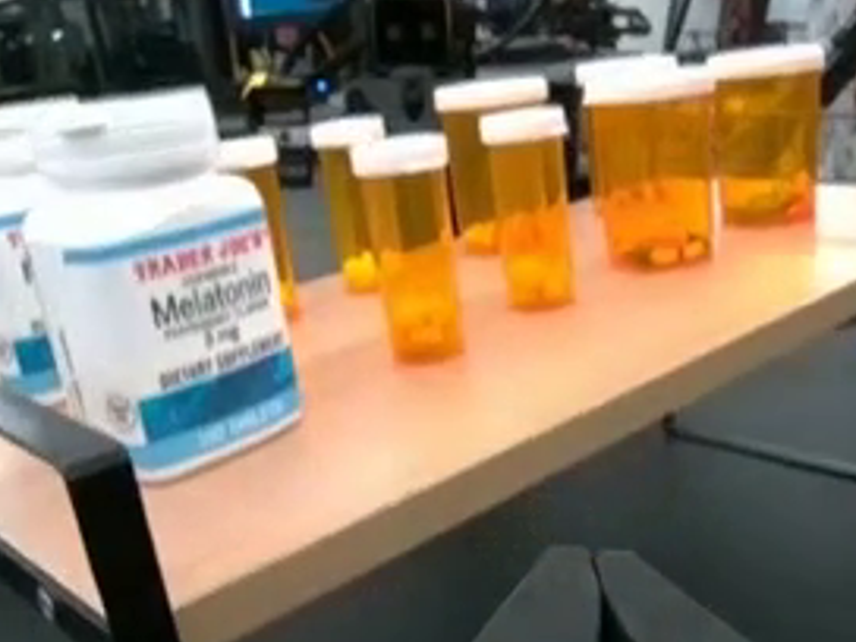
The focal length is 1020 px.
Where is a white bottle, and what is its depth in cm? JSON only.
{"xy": [149, 243], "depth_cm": 21.9}
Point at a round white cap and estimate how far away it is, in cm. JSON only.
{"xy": [756, 61], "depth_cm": 39.9}
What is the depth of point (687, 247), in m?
0.37
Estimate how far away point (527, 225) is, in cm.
32.6
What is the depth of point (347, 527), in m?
0.21
